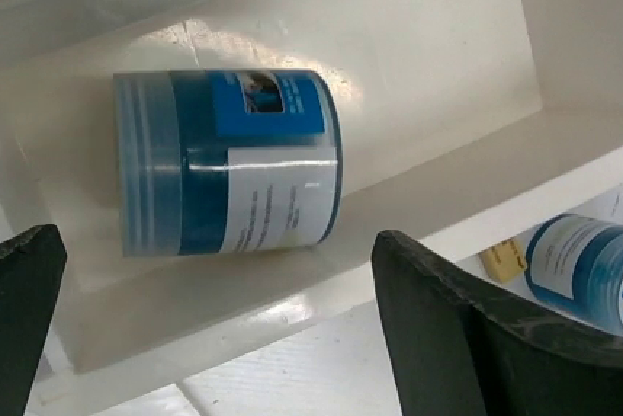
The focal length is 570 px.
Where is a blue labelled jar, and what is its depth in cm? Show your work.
Position in the image: (228, 153)
Edge pixels: (120, 165), (340, 156)
Span in the image = √((340 − 120)² + (165 − 156)²) = 220 px
True span ≈ 6.9 cm
Distance = focal length × true span / span in the image = 570 × 6.9 / 220 = 17.9 cm
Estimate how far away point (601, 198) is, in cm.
38.3
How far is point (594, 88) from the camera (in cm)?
23.9
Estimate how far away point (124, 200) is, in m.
0.179
